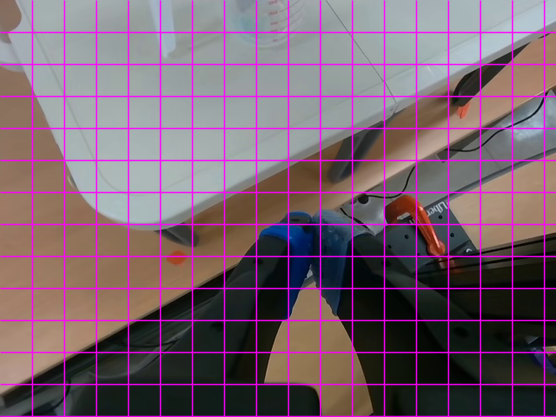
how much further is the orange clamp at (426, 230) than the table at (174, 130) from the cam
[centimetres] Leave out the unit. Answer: 18.7
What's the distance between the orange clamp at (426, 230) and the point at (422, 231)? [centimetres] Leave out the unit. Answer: 0.6
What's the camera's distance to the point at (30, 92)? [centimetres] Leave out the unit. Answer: 53.5
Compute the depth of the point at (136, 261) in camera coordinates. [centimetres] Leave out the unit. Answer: 48.4
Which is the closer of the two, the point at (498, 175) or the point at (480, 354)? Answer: point at (480, 354)
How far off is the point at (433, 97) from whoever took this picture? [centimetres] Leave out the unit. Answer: 54.9
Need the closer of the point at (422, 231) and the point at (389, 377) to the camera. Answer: point at (389, 377)
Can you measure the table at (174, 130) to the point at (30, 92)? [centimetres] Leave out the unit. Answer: 41.4
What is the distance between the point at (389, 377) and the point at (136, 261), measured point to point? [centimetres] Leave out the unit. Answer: 46.5
